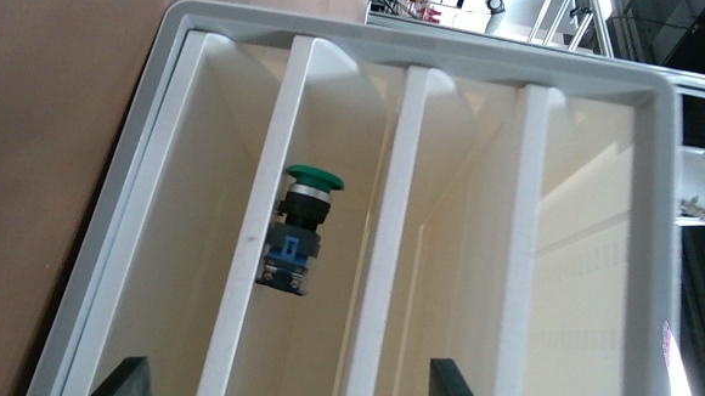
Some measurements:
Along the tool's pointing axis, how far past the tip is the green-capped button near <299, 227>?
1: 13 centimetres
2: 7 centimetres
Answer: 1
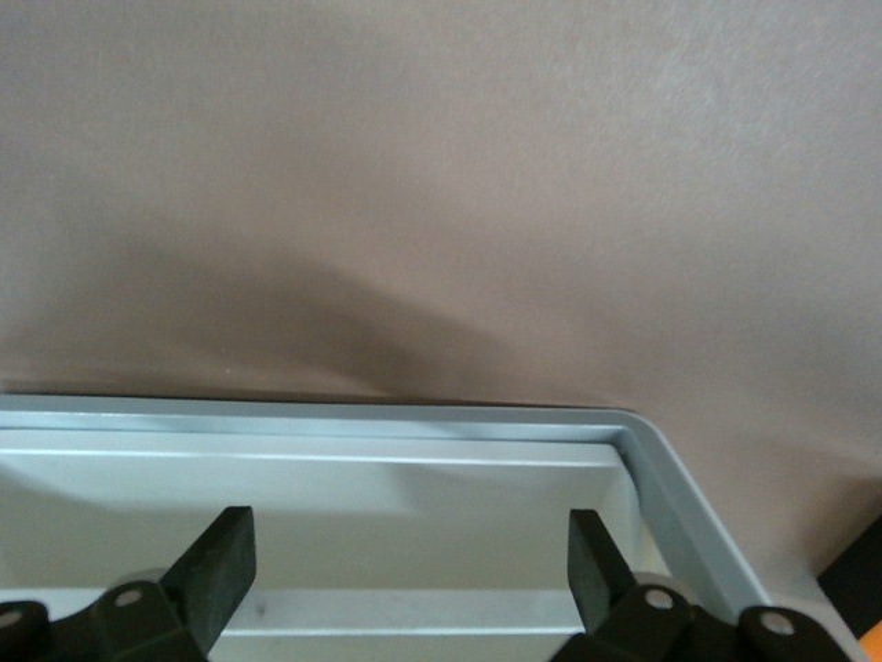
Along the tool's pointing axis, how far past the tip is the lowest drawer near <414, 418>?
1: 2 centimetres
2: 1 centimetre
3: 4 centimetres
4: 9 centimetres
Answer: 3
